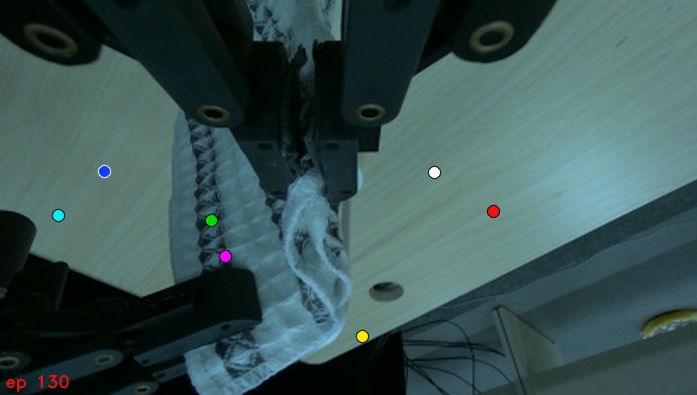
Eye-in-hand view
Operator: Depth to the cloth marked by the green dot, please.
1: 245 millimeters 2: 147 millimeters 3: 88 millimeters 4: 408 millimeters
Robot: 2: 147 millimeters
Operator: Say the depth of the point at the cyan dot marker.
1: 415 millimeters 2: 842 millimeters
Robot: 1: 415 millimeters
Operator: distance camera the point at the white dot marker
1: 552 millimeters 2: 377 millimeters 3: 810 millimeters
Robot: 2: 377 millimeters
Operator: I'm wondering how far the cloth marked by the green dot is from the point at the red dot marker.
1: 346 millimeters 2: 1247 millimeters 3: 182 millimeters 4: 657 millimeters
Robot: 1: 346 millimeters
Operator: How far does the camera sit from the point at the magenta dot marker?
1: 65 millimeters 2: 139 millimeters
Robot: 2: 139 millimeters
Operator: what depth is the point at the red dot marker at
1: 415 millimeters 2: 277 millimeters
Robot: 1: 415 millimeters
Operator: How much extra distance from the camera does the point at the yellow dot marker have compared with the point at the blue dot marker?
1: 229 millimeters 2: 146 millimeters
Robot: 1: 229 millimeters
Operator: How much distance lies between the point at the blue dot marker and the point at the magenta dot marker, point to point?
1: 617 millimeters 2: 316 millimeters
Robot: 2: 316 millimeters
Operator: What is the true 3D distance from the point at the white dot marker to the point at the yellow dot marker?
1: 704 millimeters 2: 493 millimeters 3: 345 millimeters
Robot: 3: 345 millimeters
